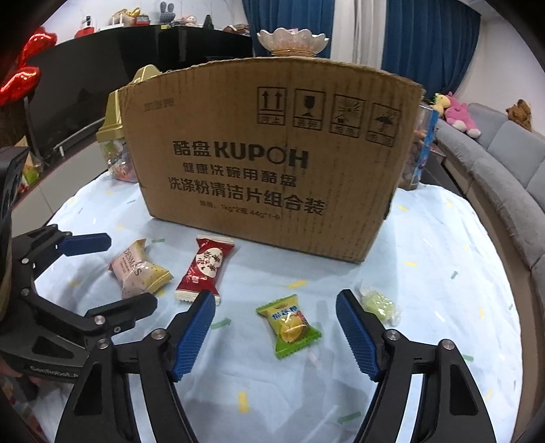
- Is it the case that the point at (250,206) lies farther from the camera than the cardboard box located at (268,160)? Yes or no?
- yes
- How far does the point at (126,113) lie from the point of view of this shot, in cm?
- About 12.3 cm.
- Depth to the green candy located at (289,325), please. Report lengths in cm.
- 12.3 cm from the camera.
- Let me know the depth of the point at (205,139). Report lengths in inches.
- 5.1 in from the camera.
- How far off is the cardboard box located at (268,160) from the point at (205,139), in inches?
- About 1.9 in apart.
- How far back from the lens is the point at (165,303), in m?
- 0.144 m from the camera.
